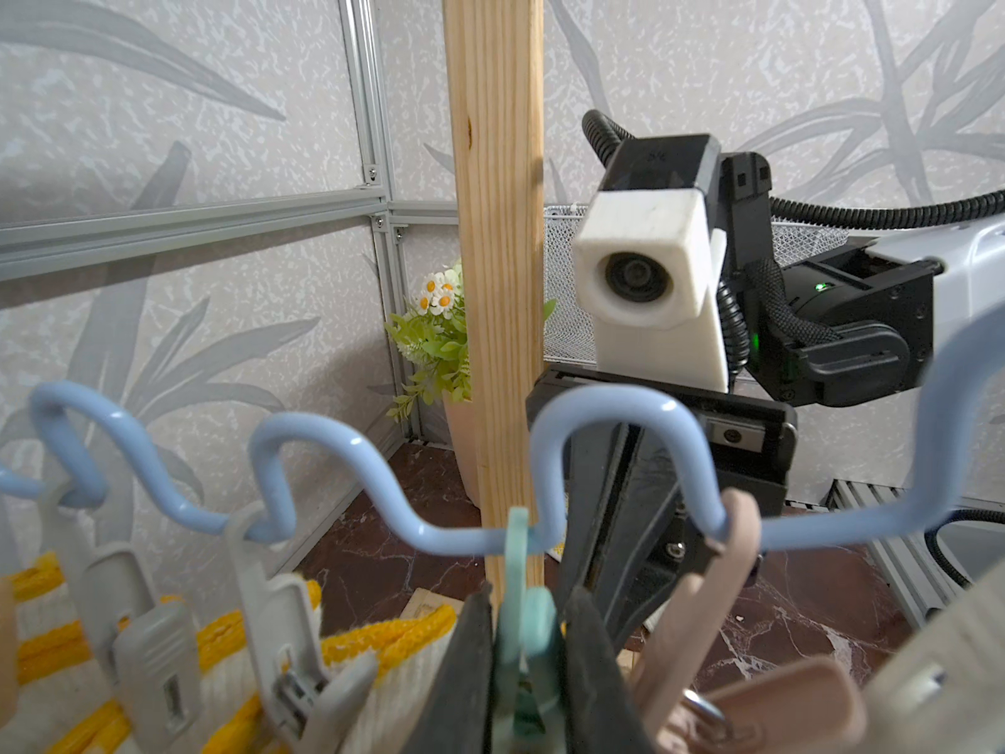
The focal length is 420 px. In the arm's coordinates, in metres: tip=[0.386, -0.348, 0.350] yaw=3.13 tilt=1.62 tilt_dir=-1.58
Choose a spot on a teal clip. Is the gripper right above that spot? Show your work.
Teal clip: pixel (528, 710)
Spot straight below the gripper: (532, 614)
Gap right in the picture ≈ -0.001 m
Gap up in the picture ≈ -0.027 m
Picture right, in the arm's axes = (cos(yaw), sin(yaw)) = (cos(3.13), sin(3.13)) = (-1.000, 0.012)
Picture up, in the arm's axes = (-sin(yaw), cos(yaw)) = (-0.012, -1.000)
Move = gap right * picture right + gap up * picture up = -0.001 * (-1.000, 0.012) + (-0.027) * (-0.012, -1.000) = (0.001, 0.027) m
Target = tip + move = (0.386, -0.348) + (0.001, 0.027) = (0.387, -0.321) m
Distance to move = sqrt(0.001^2 + 0.027^2) = 0.027 m
Lined up (within 0.02 m)? 0.027 >= 0.02, so no
